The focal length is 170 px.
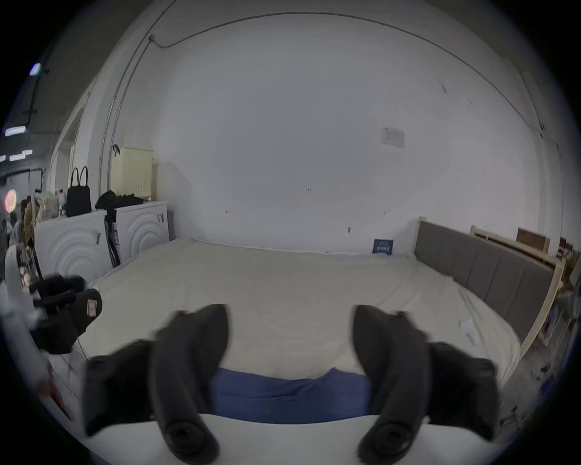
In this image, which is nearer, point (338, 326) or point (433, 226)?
point (338, 326)

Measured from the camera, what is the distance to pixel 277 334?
471 mm

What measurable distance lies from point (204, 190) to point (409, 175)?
5.776ft

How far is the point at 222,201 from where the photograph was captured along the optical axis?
1365 mm

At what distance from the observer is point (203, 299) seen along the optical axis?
1.937ft

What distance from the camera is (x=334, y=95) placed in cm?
108.2

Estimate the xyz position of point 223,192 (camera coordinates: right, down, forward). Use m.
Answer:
(-0.567, -0.340, 1.347)

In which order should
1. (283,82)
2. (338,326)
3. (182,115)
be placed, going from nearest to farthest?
1. (338,326)
2. (283,82)
3. (182,115)

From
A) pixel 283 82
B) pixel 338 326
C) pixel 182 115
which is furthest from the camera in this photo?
pixel 182 115

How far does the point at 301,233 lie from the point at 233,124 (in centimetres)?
109.1

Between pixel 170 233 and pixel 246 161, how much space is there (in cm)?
108.7

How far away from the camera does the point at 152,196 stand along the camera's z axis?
144.5 cm

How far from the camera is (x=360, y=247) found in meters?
1.317

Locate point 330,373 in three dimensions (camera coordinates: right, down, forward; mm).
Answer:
(96, 340, 316)

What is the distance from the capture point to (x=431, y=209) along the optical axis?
46.19 inches

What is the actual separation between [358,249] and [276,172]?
0.895 metres

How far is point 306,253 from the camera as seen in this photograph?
3.993 ft

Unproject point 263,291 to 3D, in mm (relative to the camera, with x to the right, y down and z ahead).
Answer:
(-117, 253, 701)

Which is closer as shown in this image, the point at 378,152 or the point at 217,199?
the point at 378,152

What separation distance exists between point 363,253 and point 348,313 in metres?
0.857

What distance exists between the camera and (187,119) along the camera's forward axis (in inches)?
48.86

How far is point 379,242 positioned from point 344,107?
1.143m

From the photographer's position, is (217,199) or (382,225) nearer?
(382,225)
